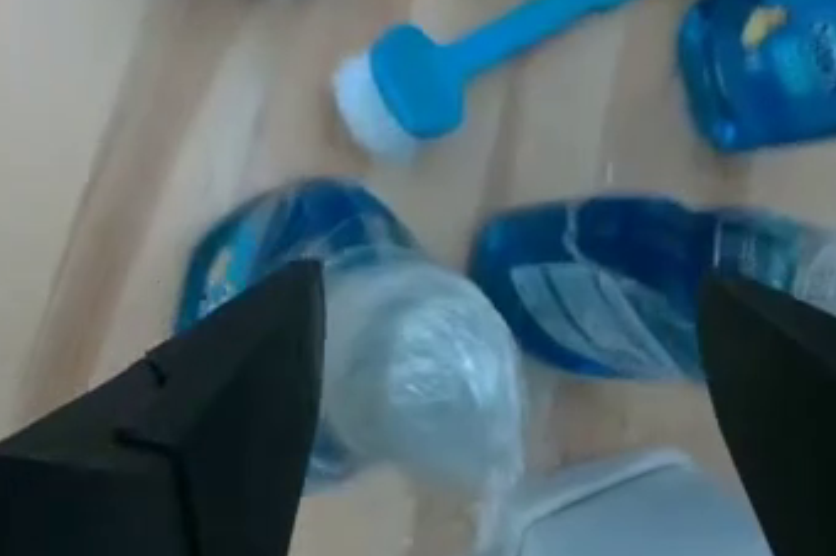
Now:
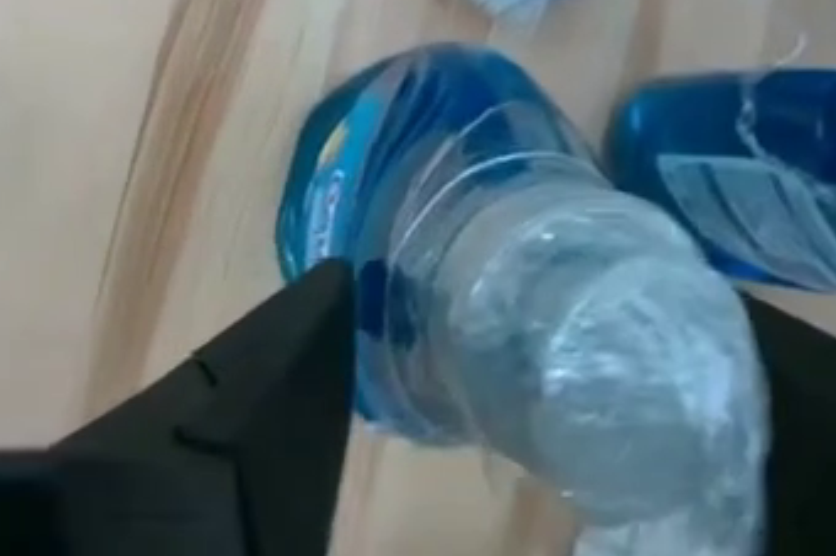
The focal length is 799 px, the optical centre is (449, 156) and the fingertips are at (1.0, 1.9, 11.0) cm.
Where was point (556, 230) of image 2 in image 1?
[393, 290]
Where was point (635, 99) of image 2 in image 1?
[491, 224]
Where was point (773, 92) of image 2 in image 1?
[589, 213]
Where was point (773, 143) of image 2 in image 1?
[590, 251]
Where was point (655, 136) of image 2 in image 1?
[508, 253]
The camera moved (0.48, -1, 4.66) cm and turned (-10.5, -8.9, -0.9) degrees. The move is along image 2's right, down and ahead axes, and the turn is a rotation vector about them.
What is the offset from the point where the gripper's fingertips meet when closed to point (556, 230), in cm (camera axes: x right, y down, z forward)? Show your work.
Match in image 1: (393, 290)
Lens distortion: small
Without the rotation = (393, 290) rotated by (10.5, 8.9, 0.9) degrees = (517, 142)
Disparity in y = 142 - 230 = -88 px
Pixels from centre = 142 - 156 = -14 px
Depth = (focal length · move down - pixels from centre · move ahead) / disparity = (799 · (-1) - (-14) · 4.66) / (-88) = (-799 - (-65.24)) / (-88) = -733.76 / (-88) = 8.3 cm
Right of the camera = (x - centre x) · depth / focal length = (556 - 449) · 8.3 / 799 = 1.1 cm
Down from the camera = (y - centre y) · depth / focal length = (230 - 156) · 8.3 / 799 = 0.8 cm
From the fingertips = (right, down, depth) - fingertips = (1.1, 0.8, 8.3) - (1.0, 1.9, 11.0) = (0.1, -1.1, -2.7) cm
Would closing now pinch that exact spot? no
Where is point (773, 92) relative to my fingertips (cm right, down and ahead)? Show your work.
Match in image 1: (589, 213)
Lens distortion: small
Without the rotation = (589, 213) rotated by (10.5, 8.9, 0.9) degrees = (723, 68)
Disparity in x = 723 - 773 = -50 px
Pixels from centre = 723 - 449 = 274 px
Depth = (focal length · move right - pixels from centre · move ahead) / disparity = (799 · 0.48 - 274 · 4.66) / (-50) = (383.52 - 1276.84) / (-50) = -893.32 / (-50) = 17.9 cm
Right of the camera = (x - centre x) · depth / focal length = (773 - 449) · 17.9 / 799 = 7.3 cm
Down from the camera = (y - centre y) · depth / focal length = (92 - 156) · 17.9 / 799 = -1.4 cm
From the fingertips = (right, down, depth) - fingertips = (7.3, -1.4, 17.9) - (1.0, 1.9, 11.0) = (6.3, -3.3, 6.9) cm
Would closing now pinch that exact spot? no
